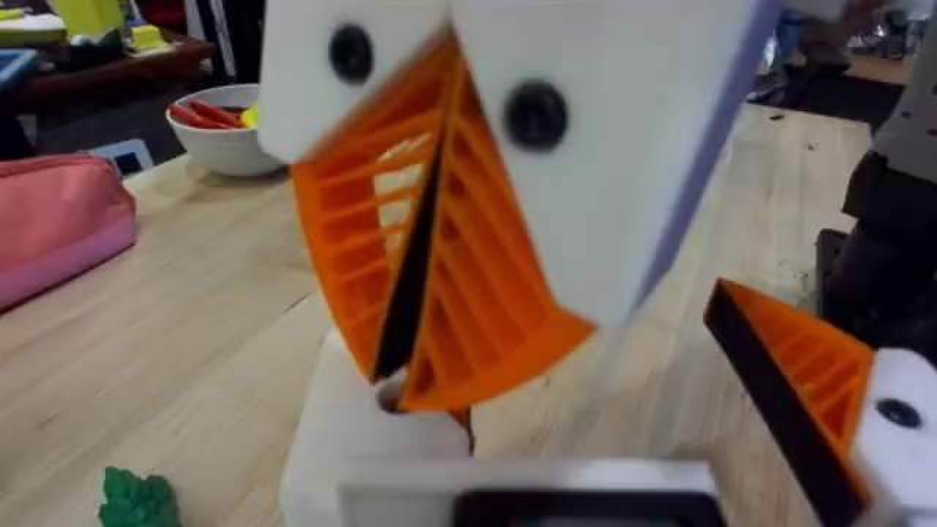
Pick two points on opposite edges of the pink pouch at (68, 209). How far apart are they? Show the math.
True span: about 11.2 cm
Edge pixels: (68, 154), (68, 278)
Apparent span = 278 - 154 = 124 px
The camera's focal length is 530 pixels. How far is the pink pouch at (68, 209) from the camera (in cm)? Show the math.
Distance from the camera = focal length * true span / apparent span = 530 * 11.2 / 124 = 47.9 cm
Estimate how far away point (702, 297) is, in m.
0.46
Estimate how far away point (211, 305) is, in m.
0.43
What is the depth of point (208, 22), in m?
2.60
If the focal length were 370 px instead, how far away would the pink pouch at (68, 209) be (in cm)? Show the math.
Distance from the camera = focal length * true span / apparent span = 370 * 11.2 / 124 = 33.4 cm
